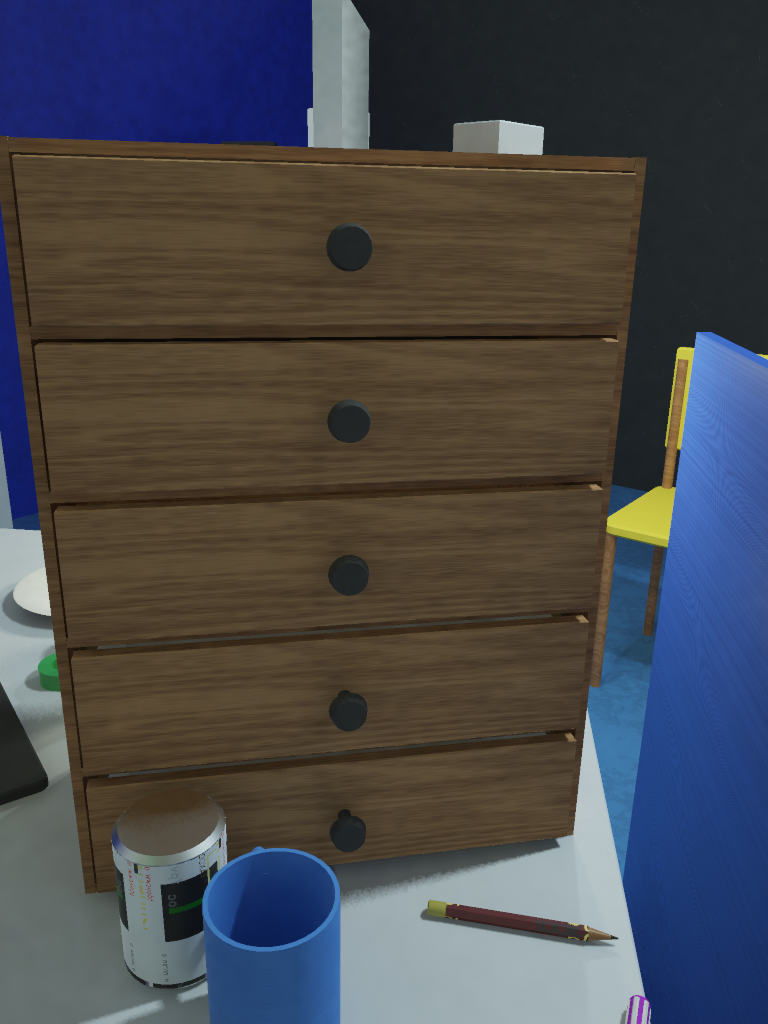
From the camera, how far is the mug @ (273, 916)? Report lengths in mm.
561 millimetres
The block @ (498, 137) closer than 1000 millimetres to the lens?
yes
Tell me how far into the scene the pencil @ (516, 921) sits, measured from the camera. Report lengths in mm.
616 millimetres
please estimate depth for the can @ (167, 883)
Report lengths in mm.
534 millimetres
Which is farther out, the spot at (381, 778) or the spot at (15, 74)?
the spot at (15, 74)
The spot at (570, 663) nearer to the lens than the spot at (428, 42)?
yes
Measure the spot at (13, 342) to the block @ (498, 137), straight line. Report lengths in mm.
3065 millimetres
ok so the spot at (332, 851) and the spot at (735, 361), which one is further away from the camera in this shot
the spot at (735, 361)
